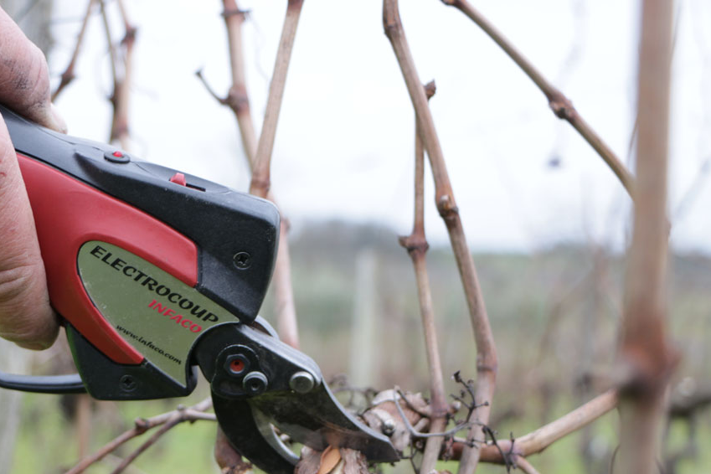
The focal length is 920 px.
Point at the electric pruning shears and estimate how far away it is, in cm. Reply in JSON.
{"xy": [168, 296], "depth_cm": 26.1}
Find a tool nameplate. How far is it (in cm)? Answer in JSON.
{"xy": [147, 305], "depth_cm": 26.4}
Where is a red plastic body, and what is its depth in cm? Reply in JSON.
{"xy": [102, 224], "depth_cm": 26.0}
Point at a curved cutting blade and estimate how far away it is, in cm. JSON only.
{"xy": [254, 438], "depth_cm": 27.2}
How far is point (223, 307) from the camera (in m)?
0.259
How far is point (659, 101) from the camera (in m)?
0.140
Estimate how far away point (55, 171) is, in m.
0.261
